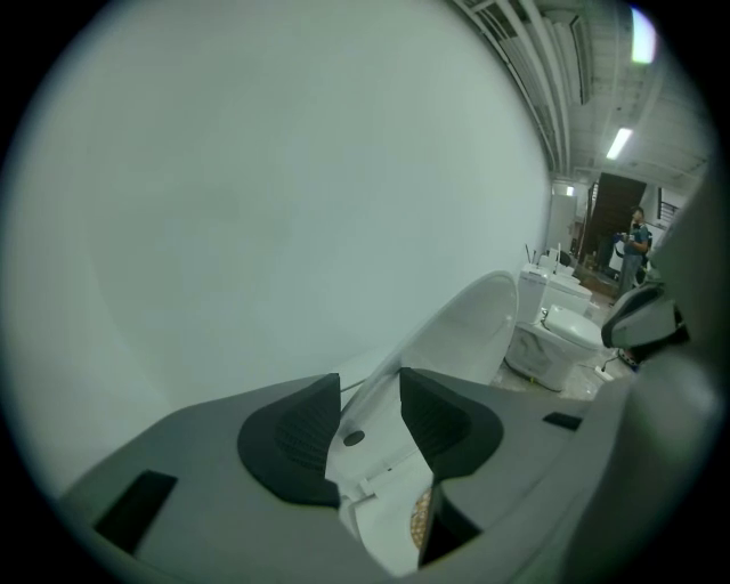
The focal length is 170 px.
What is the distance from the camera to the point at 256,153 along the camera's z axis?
224 millimetres

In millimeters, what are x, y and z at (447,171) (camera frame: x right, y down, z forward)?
(248, -360, 427)

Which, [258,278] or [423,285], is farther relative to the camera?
[423,285]

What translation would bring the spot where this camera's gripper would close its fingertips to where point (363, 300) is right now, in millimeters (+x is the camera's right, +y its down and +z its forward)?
(-13, -31, 281)

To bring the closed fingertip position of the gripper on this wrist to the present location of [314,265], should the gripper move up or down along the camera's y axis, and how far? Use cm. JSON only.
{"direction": "up", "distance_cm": 10.3}

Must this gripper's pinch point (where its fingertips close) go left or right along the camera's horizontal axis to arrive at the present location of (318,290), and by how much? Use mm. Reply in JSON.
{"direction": "left", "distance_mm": 101}

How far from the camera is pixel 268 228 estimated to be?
26.9 cm

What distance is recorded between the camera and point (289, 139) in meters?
0.241

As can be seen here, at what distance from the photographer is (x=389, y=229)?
381mm

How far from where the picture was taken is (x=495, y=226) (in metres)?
0.609

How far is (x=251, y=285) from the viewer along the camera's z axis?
276 millimetres

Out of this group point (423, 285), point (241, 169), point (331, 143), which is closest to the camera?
point (241, 169)

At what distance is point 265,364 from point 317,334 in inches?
5.11

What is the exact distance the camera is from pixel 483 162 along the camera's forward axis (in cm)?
50.3

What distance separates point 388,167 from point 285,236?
27.7cm

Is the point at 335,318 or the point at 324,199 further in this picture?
the point at 335,318

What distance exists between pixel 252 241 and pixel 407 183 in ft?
1.203

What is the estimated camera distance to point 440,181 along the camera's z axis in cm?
42.2

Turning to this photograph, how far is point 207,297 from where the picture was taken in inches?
9.45

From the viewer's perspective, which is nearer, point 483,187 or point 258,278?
point 258,278

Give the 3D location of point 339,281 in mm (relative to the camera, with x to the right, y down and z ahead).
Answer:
(-54, -20, 353)

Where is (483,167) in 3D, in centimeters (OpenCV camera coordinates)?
(45.9, -48.5, 50.7)

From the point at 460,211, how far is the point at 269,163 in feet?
1.750

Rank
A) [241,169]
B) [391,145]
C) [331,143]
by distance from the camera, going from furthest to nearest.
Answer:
1. [391,145]
2. [331,143]
3. [241,169]

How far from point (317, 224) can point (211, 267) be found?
0.678 ft

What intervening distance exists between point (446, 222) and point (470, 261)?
0.194m

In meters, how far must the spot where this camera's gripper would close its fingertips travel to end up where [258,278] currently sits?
0.272
